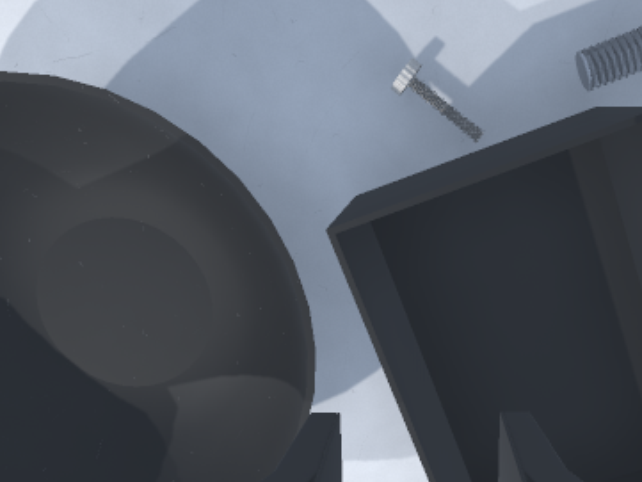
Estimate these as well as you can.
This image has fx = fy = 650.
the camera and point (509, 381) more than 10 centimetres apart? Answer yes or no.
Yes

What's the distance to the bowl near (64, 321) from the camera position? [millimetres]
308 millimetres

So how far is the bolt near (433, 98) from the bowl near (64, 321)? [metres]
0.188 metres

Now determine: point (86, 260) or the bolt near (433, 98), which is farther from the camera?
Point (86, 260)

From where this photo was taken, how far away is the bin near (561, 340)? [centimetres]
27.3 centimetres

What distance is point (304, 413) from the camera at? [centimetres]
23.6 centimetres

